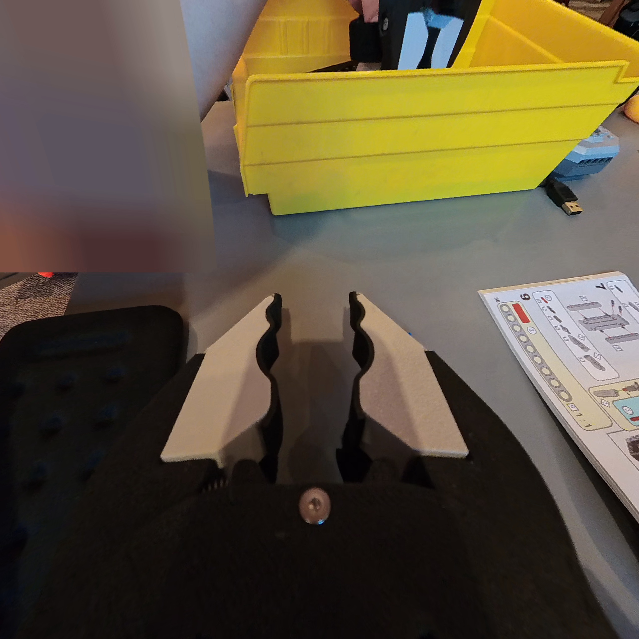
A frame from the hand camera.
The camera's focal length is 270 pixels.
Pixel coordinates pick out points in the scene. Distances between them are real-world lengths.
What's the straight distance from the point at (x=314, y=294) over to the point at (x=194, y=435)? About 0.142 m.
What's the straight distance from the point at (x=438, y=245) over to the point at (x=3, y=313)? About 1.417 m.
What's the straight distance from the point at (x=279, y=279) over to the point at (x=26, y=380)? About 0.151 m.
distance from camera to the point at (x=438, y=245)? About 0.229 m.
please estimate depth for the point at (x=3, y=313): About 0.950 m.
